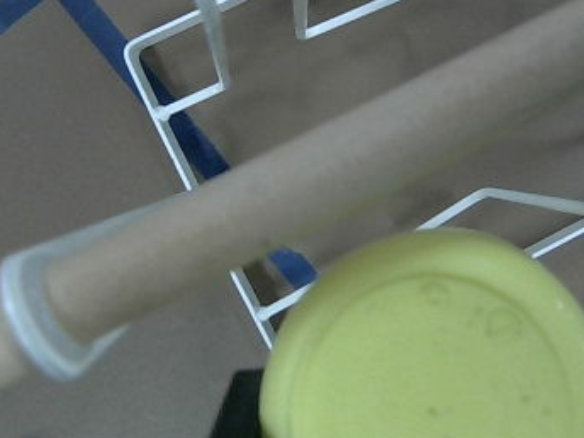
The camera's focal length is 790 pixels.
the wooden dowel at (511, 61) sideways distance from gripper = 0.007 metres right
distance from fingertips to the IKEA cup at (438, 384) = 0.033 metres
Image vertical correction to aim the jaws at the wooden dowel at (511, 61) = up
